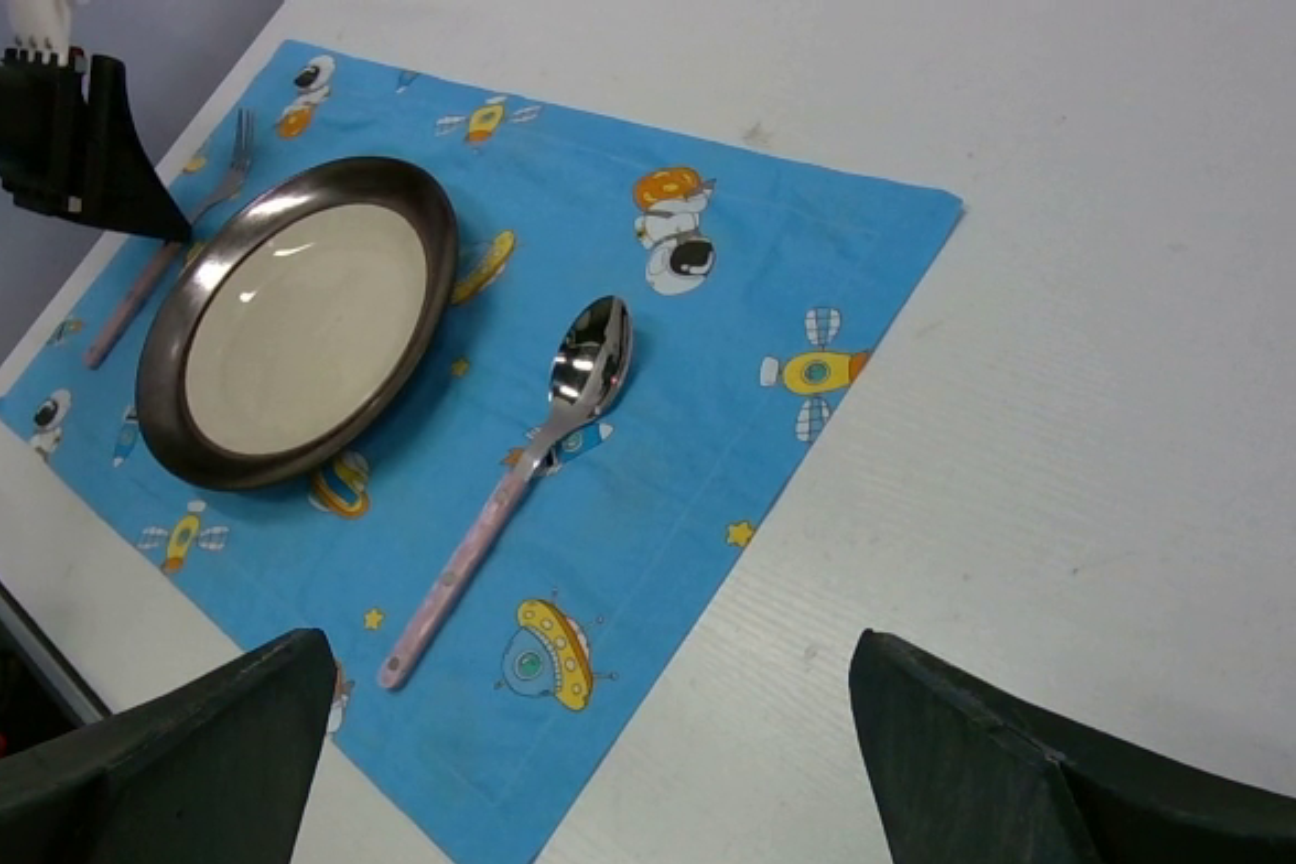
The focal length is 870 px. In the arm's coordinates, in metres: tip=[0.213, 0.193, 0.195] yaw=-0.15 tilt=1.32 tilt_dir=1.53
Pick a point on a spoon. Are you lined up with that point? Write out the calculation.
Spoon: pixel (596, 353)
Spot straight below the gripper: (800, 799)
Gap right in the picture ≈ -0.069 m
Gap up in the picture ≈ 0.199 m
Picture right, in the arm's axes = (cos(yaw), sin(yaw)) = (cos(-0.15), sin(-0.15)) = (0.989, -0.149)
Picture up, in the arm's axes = (-sin(yaw), cos(yaw)) = (0.149, 0.989)
Move = gap right × picture right + gap up × picture up = -0.069 × (0.989, -0.149) + 0.199 × (0.149, 0.989) = (-0.039, 0.207) m
Target = tip + move = (0.213, 0.193) + (-0.039, 0.207) = (0.174, 0.400) m
Distance to move = √((-0.039)² + 0.207²) = 0.211 m
Lined up (within 0.02 m)? 0.211 ≥ 0.02, so no
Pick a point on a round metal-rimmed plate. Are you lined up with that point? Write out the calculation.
Round metal-rimmed plate: pixel (395, 186)
Spot straight below the gripper: (800, 799)
Gap right in the picture ≈ -0.192 m
Gap up in the picture ≈ 0.350 m
Picture right, in the arm's axes = (cos(yaw), sin(yaw)) = (cos(-0.15), sin(-0.15)) = (0.989, -0.149)
Picture up, in the arm's axes = (-sin(yaw), cos(yaw)) = (0.149, 0.989)
Move = gap right × picture right + gap up × picture up = -0.192 × (0.989, -0.149) + 0.350 × (0.149, 0.989) = (-0.138, 0.375) m
Target = tip + move = (0.213, 0.193) + (-0.138, 0.375) = (0.075, 0.568) m
Distance to move = √((-0.138)² + 0.375²) = 0.400 m
Lined up (within 0.02 m)? 0.400 ≥ 0.02, so no
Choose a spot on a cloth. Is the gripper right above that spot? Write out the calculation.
Cloth: pixel (761, 270)
Spot straight below the gripper: (800, 799)
Gap right in the picture ≈ 0.007 m (as if seen from straight overhead; perspective puts the point's pixel left of the landing spot)
Gap up in the picture ≈ 0.240 m
Picture right, in the arm's axes = (cos(yaw), sin(yaw)) = (cos(-0.15), sin(-0.15)) = (0.989, -0.149)
Picture up, in the arm's axes = (-sin(yaw), cos(yaw)) = (0.149, 0.989)
Move = gap right × picture right + gap up × picture up = 0.007 × (0.989, -0.149) + 0.240 × (0.149, 0.989) = (0.043, 0.236) m
Target = tip + move = (0.213, 0.193) + (0.043, 0.236) = (0.256, 0.429) m
Distance to move = √(0.043² + 0.236²) = 0.240 m
Lined up (within 0.02 m)? 0.240 ≥ 0.02, so no
